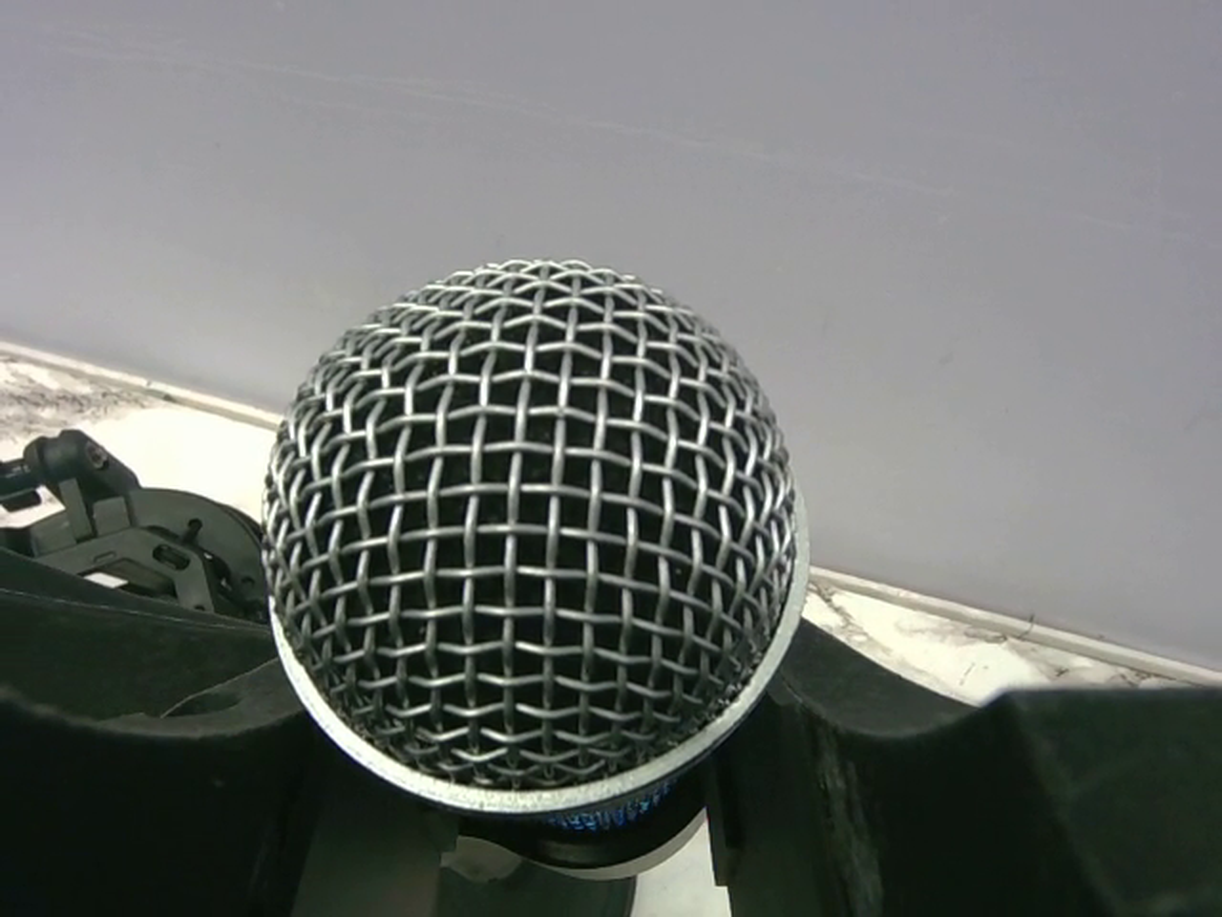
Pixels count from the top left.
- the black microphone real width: 6 centimetres
